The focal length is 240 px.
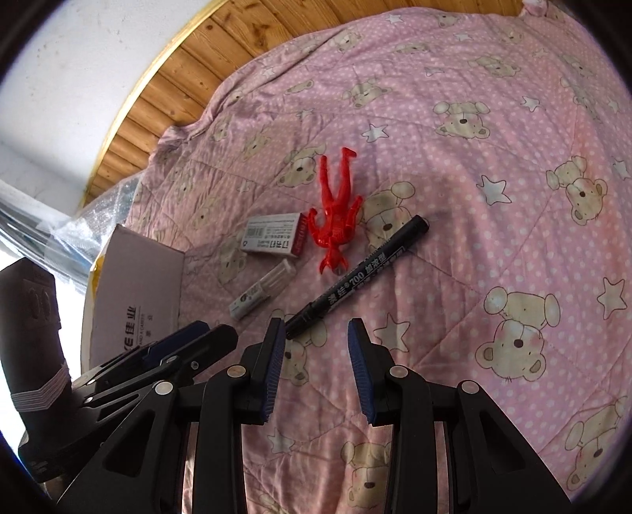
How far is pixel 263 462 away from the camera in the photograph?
160 millimetres

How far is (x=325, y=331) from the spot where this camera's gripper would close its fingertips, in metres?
0.050

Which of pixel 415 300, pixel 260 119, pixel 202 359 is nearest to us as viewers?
pixel 202 359

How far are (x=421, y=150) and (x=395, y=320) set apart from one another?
0.142 meters

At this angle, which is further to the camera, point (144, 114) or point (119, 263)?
point (144, 114)

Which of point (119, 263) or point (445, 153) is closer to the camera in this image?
point (445, 153)

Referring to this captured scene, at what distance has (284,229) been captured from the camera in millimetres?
211

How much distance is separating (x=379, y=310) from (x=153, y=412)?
14.3 centimetres

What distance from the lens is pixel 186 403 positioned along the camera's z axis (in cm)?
6.4

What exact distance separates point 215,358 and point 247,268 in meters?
0.124

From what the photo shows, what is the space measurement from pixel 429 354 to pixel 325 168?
0.180 m

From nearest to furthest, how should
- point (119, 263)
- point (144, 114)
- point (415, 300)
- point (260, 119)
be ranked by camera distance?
1. point (415, 300)
2. point (119, 263)
3. point (260, 119)
4. point (144, 114)

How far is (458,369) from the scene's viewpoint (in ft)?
0.388

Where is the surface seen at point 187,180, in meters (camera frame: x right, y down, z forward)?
(-0.241, -0.156, 0.404)

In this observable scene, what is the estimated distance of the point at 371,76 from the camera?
24.4cm

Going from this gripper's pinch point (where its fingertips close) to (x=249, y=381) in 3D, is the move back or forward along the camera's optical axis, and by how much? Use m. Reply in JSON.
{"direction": "back", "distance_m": 0.054}

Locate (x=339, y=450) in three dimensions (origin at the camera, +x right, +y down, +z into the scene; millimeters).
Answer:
(19, 135, 136)

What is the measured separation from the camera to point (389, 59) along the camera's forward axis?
0.236 meters

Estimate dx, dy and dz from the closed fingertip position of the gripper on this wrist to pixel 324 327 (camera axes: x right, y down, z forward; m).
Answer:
(0.008, 0.012, 0.048)

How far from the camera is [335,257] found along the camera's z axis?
0.179 m

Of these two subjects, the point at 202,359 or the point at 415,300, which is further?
the point at 415,300

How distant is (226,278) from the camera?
0.258 m

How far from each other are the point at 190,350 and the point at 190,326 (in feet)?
0.169

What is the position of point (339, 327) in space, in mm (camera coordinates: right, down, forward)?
(19, 48, 170)

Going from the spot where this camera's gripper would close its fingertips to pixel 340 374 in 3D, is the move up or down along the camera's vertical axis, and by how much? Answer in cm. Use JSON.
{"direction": "down", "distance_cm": 4.3}

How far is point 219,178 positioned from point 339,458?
387 mm

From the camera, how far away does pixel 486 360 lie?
0.110 metres
